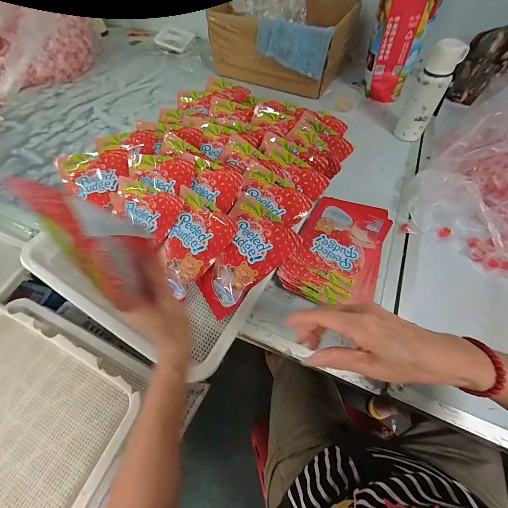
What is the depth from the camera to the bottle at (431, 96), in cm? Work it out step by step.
Edge pixels: (456, 38), (399, 139)
Real size across the line of sight ≈ 31.3 cm
Apparent size = √((456 - 399)² + (139 - 38)²) = 116 px
Focal length ≈ 250 px
Distance from the camera = focal length · real size / apparent size = 250 · 31.3 / 116 = 67.5 cm
